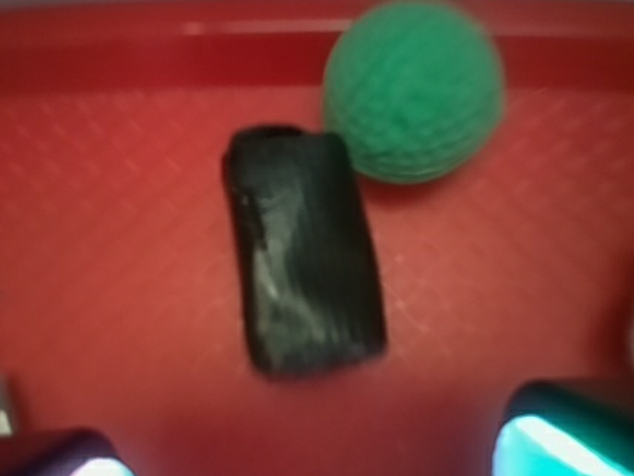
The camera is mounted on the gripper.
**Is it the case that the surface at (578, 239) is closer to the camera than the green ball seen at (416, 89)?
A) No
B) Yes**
A

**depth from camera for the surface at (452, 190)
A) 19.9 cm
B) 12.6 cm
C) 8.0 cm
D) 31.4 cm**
B

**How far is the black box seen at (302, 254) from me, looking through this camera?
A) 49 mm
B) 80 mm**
B

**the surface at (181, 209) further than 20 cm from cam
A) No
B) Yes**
A

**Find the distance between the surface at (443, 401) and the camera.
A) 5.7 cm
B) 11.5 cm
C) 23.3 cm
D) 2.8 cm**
B

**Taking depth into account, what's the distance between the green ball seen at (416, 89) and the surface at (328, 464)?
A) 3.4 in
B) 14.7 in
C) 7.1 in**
A

